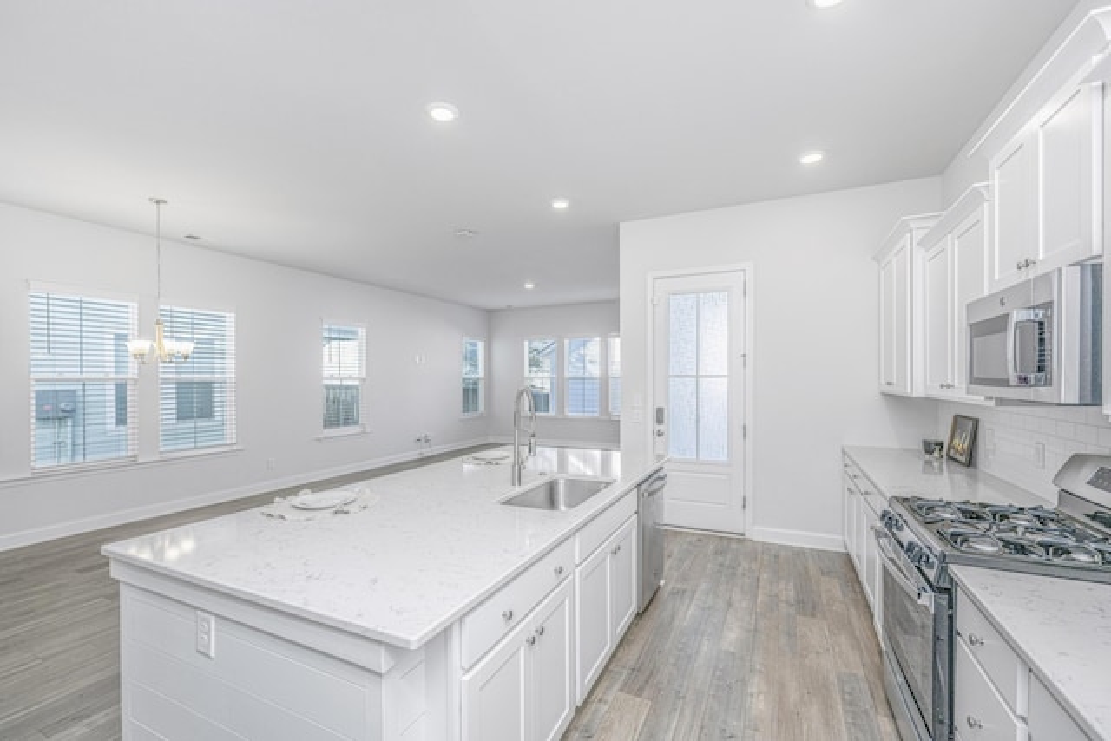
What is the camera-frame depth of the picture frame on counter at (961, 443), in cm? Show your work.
Edges: (966, 415), (958, 463)
Physical size parallel to the image plane: about 30.1 cm
Apparent size = sqrt((966 - 958)^2 + (463 - 415)^2) = 49 px
Focal length: about 510 px
Depth = focal length * physical size / apparent size = 510 * 30.1 / 49 = 313.3 cm
